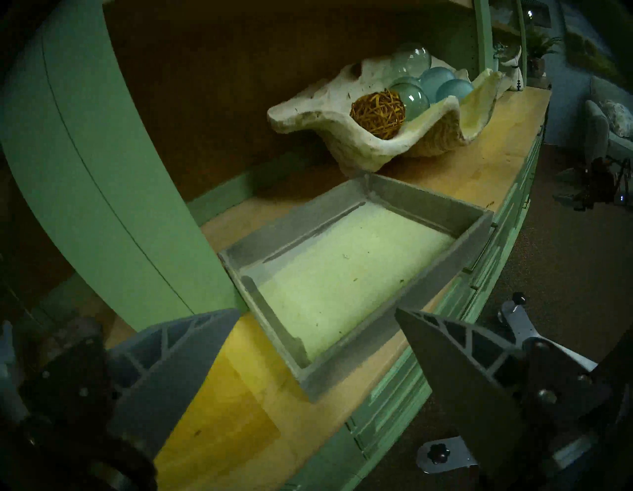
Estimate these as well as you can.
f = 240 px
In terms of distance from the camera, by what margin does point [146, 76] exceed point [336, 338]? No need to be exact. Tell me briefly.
by 102 millimetres
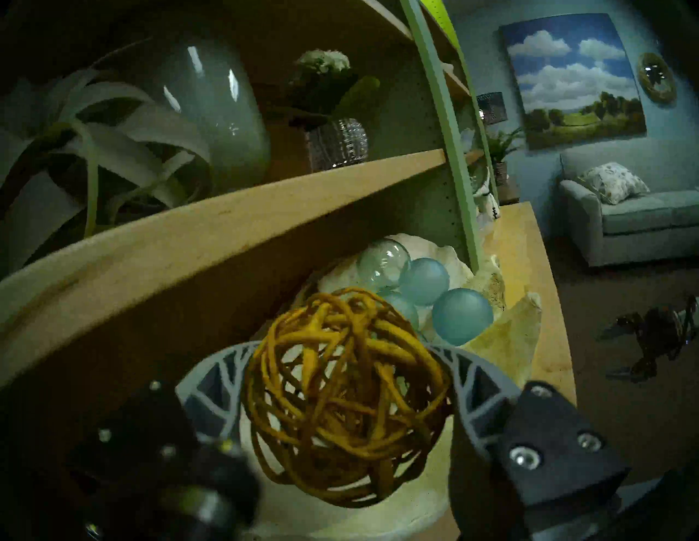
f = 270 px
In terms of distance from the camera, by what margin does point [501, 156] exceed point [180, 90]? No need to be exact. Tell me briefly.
by 1819 millimetres
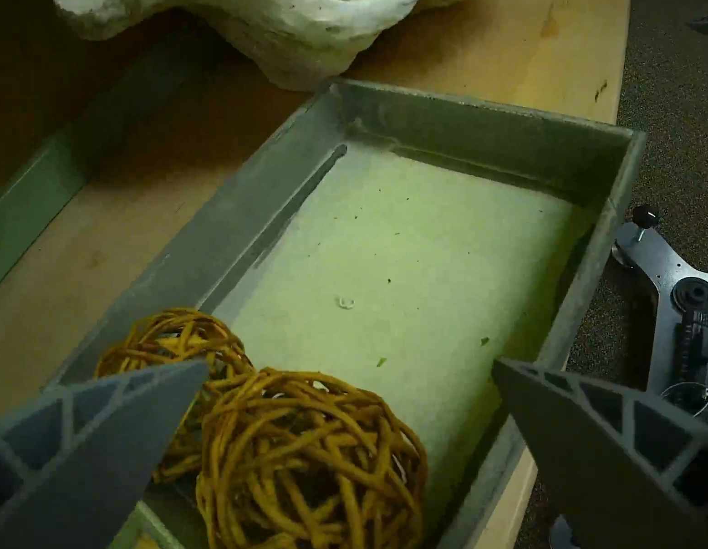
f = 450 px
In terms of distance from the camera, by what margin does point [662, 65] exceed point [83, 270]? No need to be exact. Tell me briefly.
by 1016 millimetres
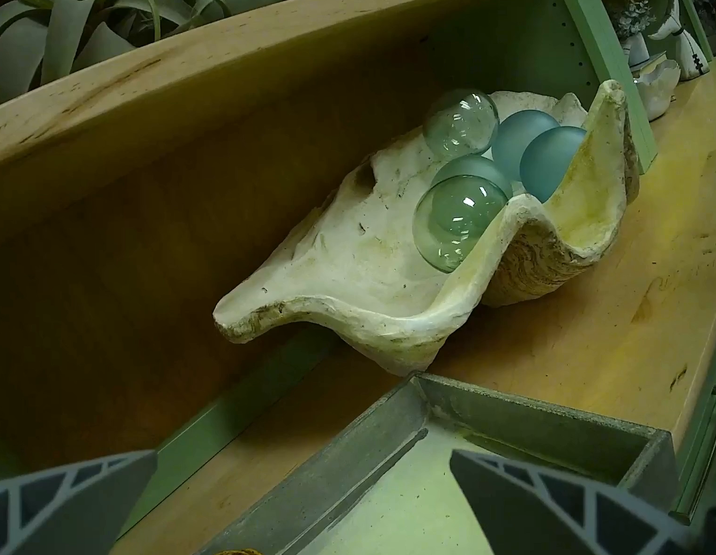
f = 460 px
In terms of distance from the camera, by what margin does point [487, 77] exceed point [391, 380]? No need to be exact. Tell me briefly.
by 298 millimetres
